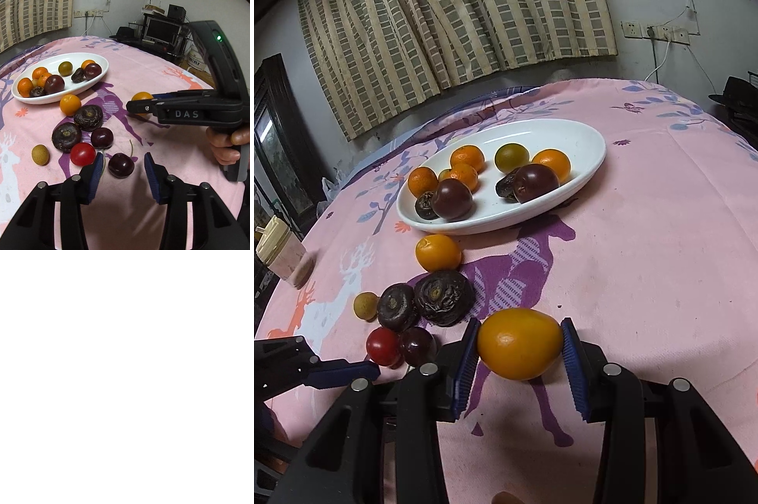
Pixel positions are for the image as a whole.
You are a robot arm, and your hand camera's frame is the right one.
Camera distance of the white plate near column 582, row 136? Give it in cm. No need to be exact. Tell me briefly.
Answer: 27 centimetres or so.
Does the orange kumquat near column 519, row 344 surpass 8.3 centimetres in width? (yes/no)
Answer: No.
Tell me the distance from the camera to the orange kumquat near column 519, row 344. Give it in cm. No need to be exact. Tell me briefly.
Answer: Roughly 10 centimetres.
